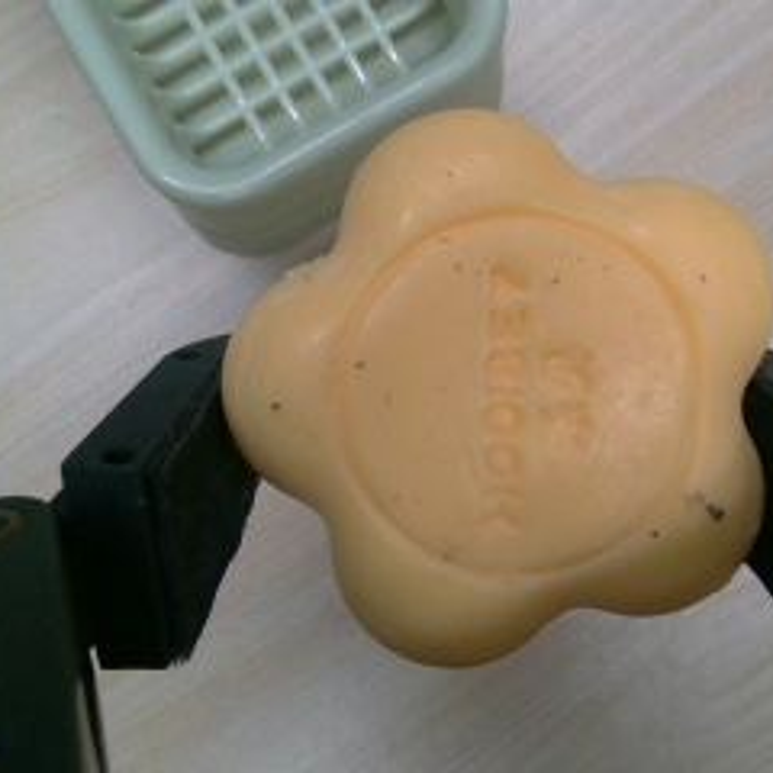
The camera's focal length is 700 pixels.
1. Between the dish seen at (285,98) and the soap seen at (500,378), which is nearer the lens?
The soap.
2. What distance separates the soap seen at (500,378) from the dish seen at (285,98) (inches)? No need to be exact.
4 in.
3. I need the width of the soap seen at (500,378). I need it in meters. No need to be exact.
0.06 m.
